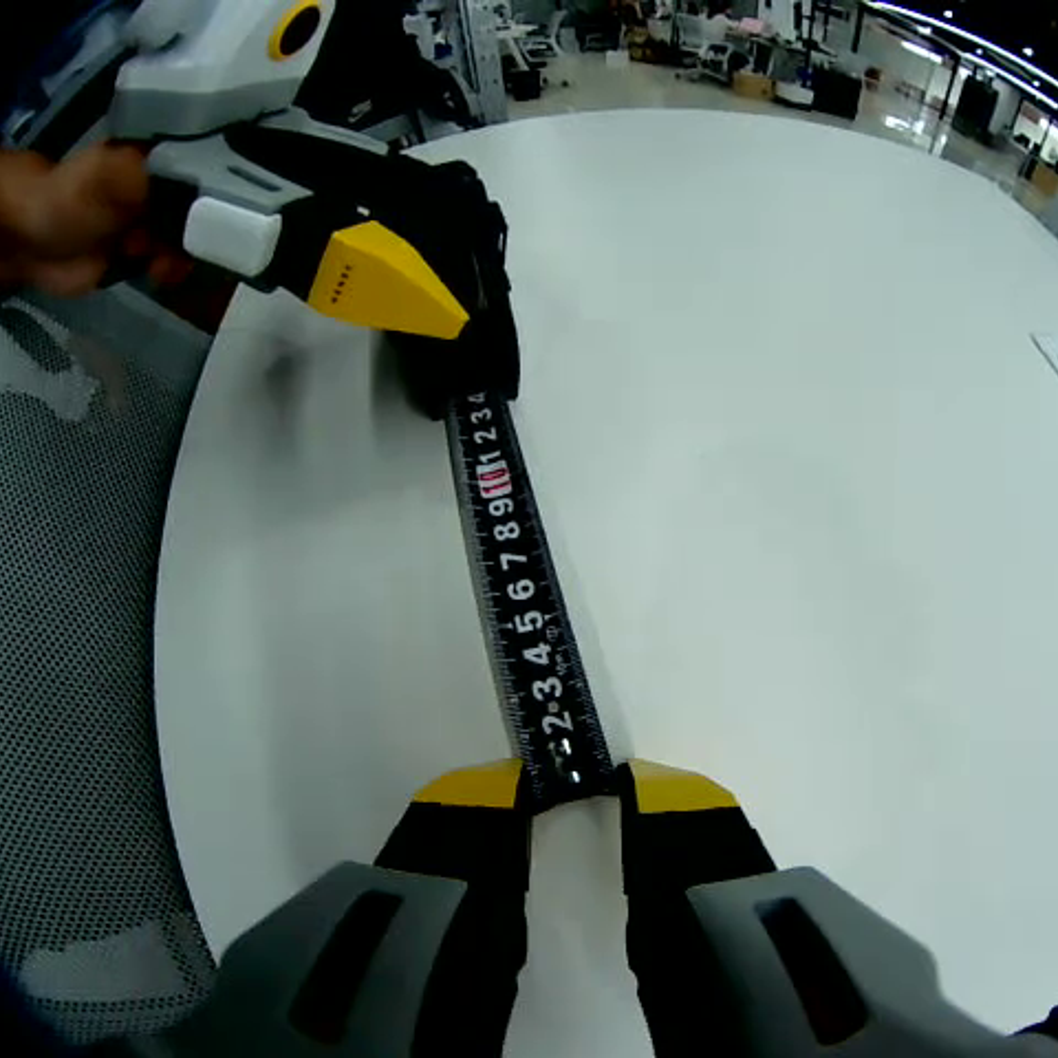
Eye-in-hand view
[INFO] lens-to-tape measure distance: 5 inches.
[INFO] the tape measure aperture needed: 1 inch.
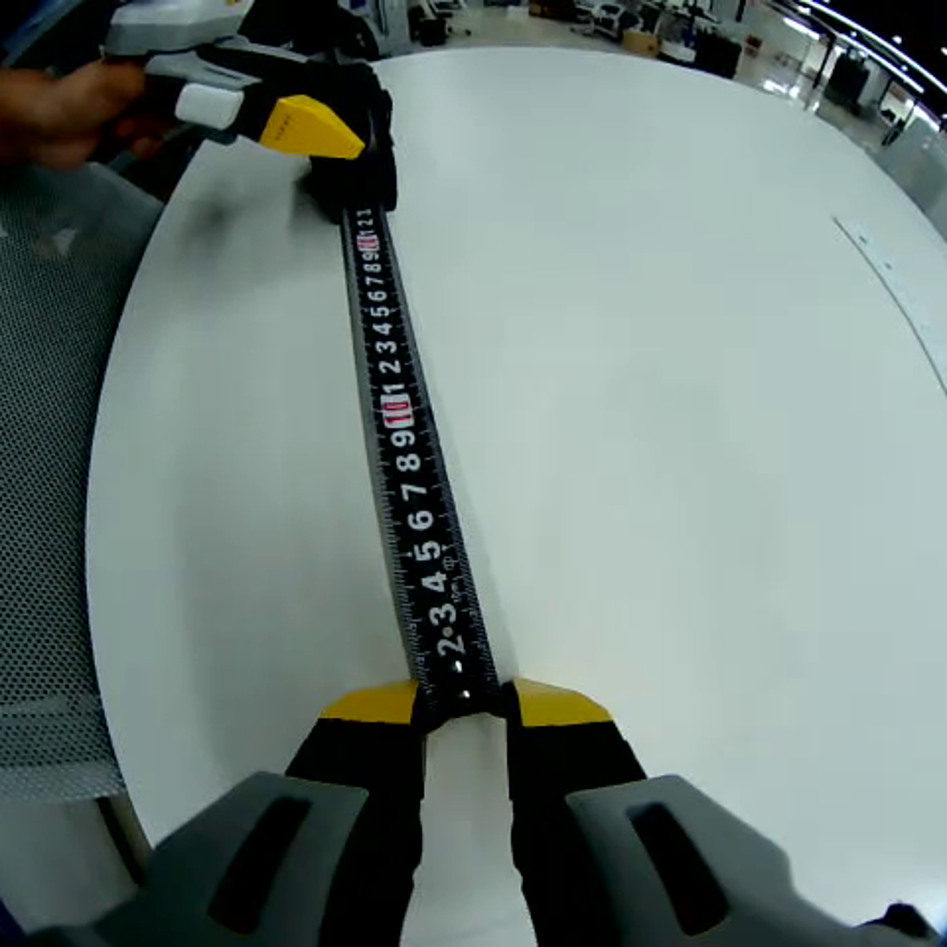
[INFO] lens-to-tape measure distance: 5 inches.
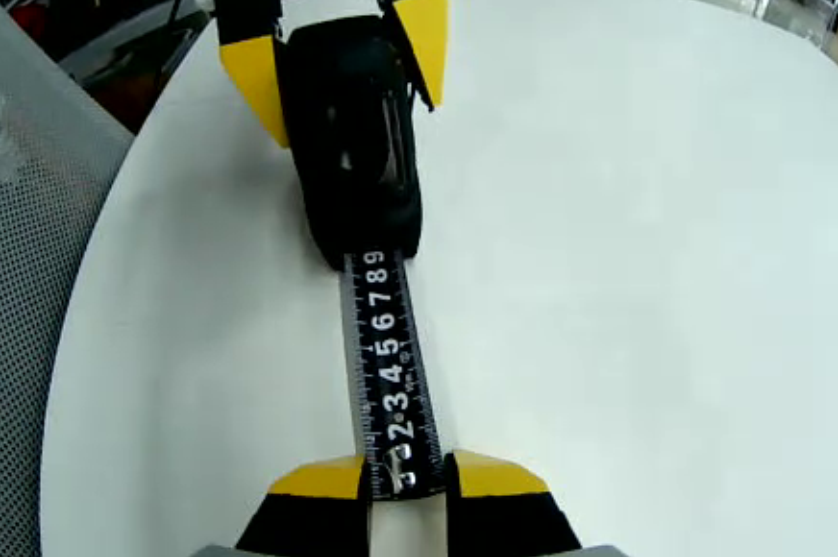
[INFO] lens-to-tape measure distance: 5 inches.
